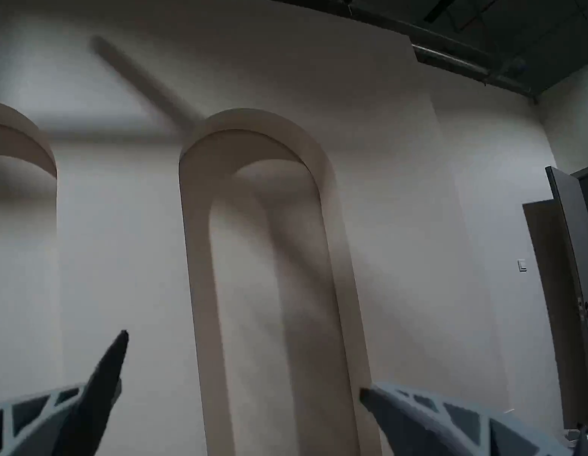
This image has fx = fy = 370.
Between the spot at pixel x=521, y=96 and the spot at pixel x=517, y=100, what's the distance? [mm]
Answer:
128
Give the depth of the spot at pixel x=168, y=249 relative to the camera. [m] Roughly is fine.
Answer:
1.45
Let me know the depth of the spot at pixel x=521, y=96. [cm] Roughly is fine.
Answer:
360
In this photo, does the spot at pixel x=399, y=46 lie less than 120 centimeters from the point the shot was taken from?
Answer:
No.
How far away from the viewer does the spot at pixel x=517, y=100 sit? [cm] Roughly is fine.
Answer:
353
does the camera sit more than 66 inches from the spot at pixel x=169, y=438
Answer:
No.
